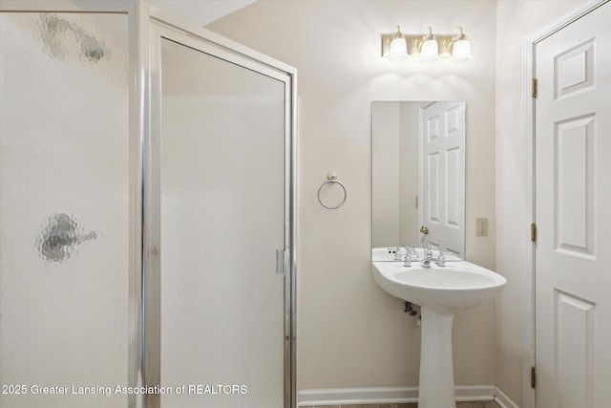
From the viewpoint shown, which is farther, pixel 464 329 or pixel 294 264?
pixel 464 329

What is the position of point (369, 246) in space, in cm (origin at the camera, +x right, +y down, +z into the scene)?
(38, 25, 206)

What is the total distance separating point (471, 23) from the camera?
2039mm

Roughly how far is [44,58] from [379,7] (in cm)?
175

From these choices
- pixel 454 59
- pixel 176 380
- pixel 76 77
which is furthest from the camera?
pixel 454 59

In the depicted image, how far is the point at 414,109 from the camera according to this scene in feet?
6.70

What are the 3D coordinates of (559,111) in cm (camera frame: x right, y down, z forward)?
(116, -42, 157)

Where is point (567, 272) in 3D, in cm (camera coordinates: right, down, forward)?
(116, 30, 153)

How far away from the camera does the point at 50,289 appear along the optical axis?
3.15 feet

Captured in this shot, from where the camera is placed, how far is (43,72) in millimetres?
933

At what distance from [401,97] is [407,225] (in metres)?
0.76

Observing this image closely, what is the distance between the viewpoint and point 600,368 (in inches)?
54.1

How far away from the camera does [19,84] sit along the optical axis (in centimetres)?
93

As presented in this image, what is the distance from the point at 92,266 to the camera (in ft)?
3.15

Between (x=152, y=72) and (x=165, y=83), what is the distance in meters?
0.05

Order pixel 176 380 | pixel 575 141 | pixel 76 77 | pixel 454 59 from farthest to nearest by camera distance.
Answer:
pixel 454 59 → pixel 575 141 → pixel 176 380 → pixel 76 77

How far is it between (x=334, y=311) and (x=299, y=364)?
374 millimetres

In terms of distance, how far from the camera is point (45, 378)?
0.98 metres

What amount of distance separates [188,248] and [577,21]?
1.82 metres

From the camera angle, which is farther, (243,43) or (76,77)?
(243,43)

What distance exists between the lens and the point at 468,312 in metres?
2.07

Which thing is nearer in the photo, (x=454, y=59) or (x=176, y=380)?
(x=176, y=380)

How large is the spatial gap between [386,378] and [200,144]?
1.77 m
